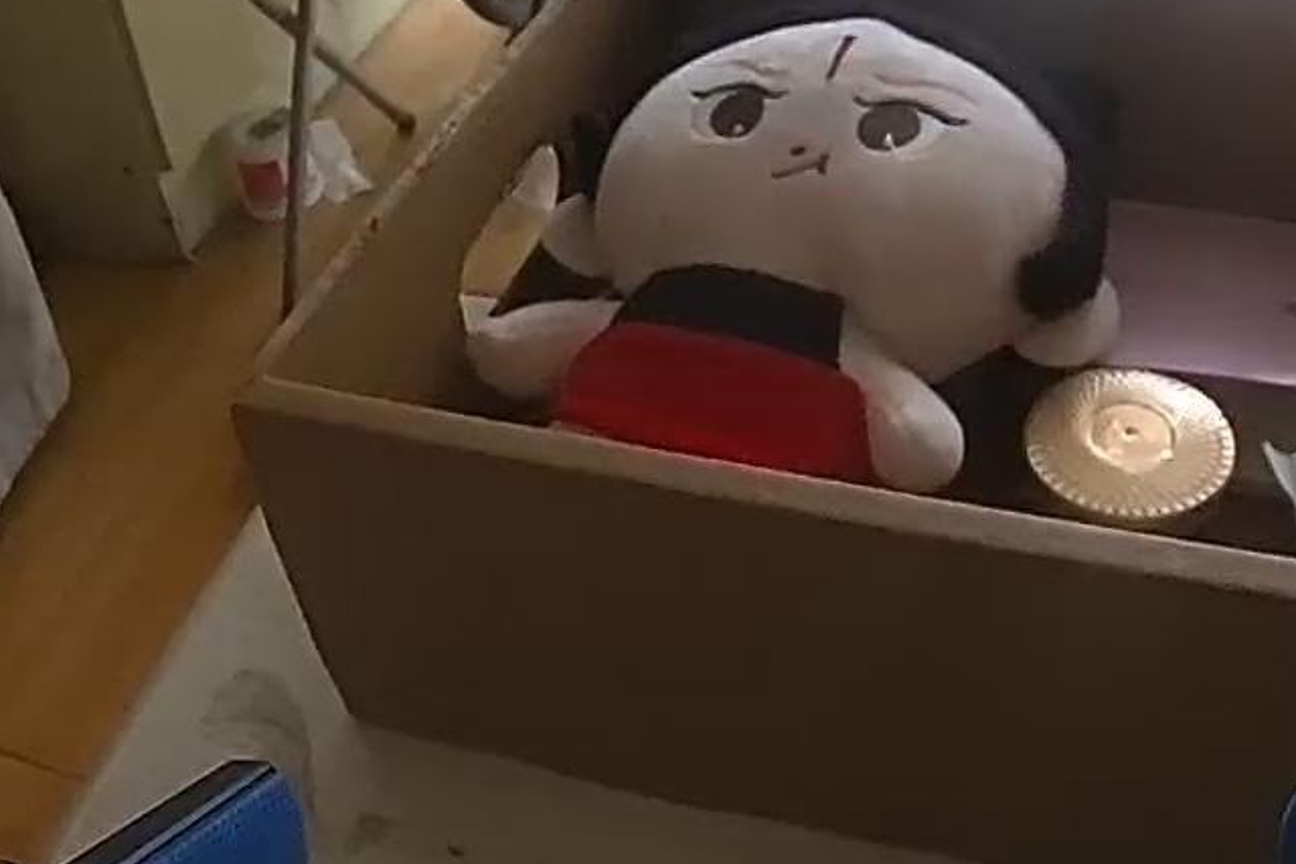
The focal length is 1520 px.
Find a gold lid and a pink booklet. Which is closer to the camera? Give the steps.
Gold lid: pixel (1130, 452), depth ≈ 40.0 cm
Pink booklet: pixel (1220, 296), depth ≈ 48.3 cm
Compare the depths: 40.0 < 48.3
Closer: gold lid
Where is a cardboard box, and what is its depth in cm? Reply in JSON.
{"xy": [1029, 688], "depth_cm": 31.0}
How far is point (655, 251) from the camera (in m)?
0.428
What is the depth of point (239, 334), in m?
1.433
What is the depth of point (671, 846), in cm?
37.5
